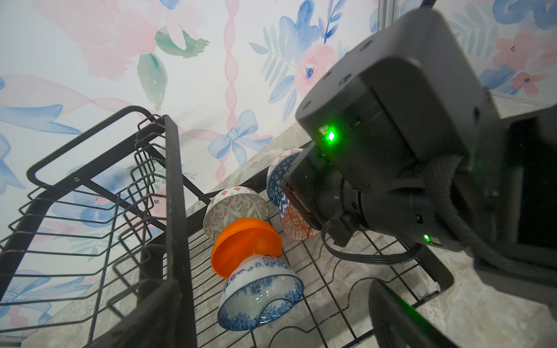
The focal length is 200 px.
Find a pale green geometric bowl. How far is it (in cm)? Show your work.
Pixel: (235, 211)
Opposite edges: (203, 220), (263, 199)
Size in pixels = sqrt((263 - 203)^2 + (220 - 199)^2) = 64 px
Real size ≈ 10.1 cm
Distance = focal length * real size / size in pixels = 200 * 10.1 / 64 = 31.6 cm
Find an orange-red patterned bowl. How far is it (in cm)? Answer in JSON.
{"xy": [298, 225], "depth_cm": 26.8}
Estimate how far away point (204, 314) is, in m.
0.345
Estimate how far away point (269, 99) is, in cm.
49.4
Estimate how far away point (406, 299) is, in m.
0.266
